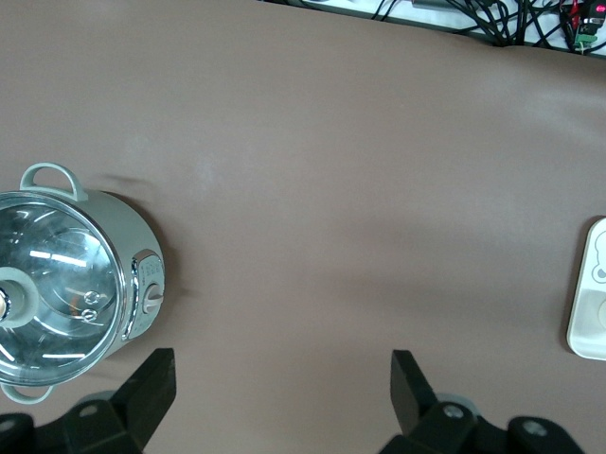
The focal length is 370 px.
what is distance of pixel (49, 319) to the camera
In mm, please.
About 507 millimetres.
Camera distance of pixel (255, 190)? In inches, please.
About 22.0 inches.
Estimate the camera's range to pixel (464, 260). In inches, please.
About 22.2 inches.
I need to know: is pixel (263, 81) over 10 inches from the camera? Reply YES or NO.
YES.
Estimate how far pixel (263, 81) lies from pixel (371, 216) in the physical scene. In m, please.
About 0.258 metres.
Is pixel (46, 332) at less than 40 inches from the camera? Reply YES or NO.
YES.
